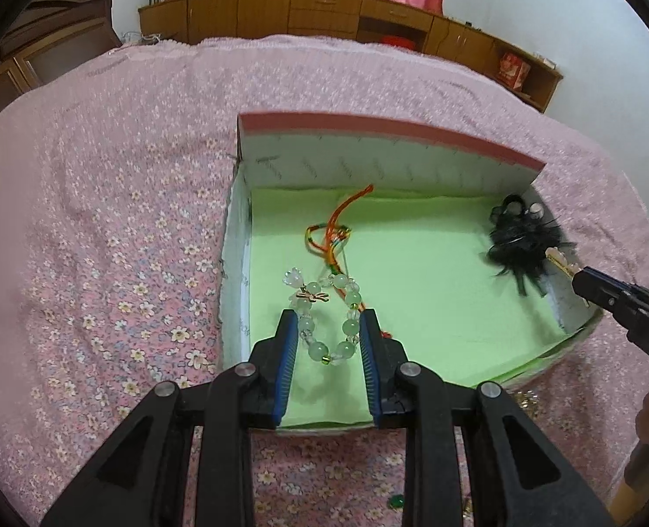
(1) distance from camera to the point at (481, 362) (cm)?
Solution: 14.7 centimeters
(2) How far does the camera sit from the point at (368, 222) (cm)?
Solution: 19.8 centimeters
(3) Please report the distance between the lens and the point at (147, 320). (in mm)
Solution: 142 millimeters
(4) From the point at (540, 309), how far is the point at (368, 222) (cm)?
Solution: 16.0 centimeters
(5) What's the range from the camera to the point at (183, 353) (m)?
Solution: 0.134 meters
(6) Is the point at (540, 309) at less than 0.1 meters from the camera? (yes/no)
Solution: No
